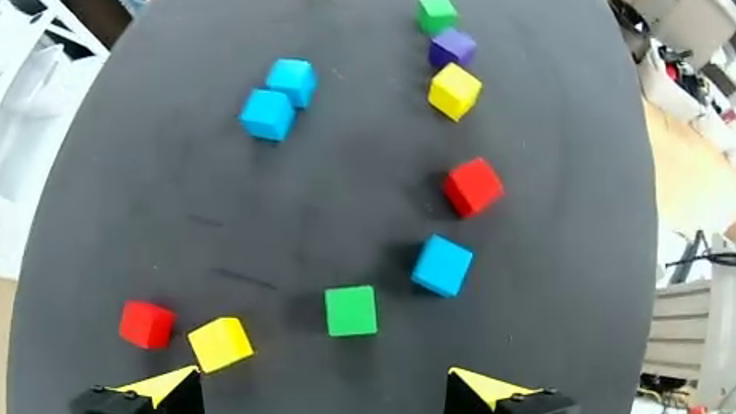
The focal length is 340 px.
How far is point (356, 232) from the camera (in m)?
0.24
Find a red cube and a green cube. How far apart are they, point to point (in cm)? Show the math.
Red cube: pixel (472, 187), depth ≈ 21.0 cm
Green cube: pixel (351, 314), depth ≈ 20.6 cm
Difference across the image ≈ 11.7 cm
Depth difference = 21.0 - 20.6 = 0.4 cm
Distance = √(difference across the image² + depth difference²) = √(11.7² + 0.4²) = 11.7 cm
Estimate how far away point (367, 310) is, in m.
0.20
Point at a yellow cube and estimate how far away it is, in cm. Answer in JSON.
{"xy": [455, 90], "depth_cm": 22.4}
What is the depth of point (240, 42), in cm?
30.0
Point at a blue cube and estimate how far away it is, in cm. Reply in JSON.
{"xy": [444, 262], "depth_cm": 20.2}
